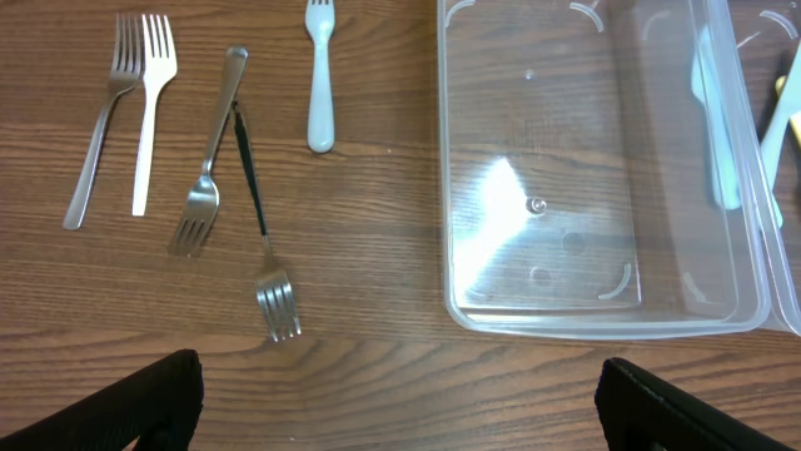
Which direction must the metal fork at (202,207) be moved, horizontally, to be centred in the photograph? Right.
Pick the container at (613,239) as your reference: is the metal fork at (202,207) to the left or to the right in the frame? Left.
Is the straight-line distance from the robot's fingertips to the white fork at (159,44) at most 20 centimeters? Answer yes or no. No.
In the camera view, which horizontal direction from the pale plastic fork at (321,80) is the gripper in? Right.
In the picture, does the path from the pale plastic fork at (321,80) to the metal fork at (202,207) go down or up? Down.
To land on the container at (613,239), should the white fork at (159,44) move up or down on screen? Down.
